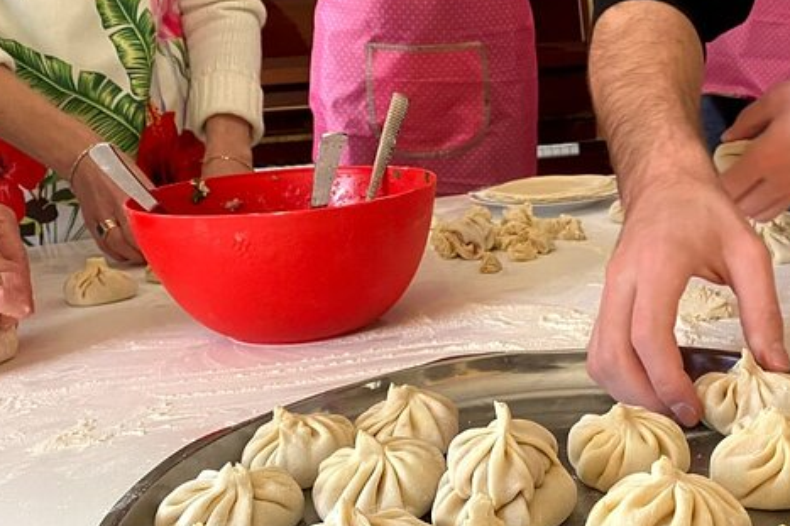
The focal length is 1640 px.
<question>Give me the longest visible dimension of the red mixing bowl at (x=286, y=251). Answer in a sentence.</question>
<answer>The true length of the red mixing bowl at (x=286, y=251), not its pixel size, is 0.8 feet.</answer>
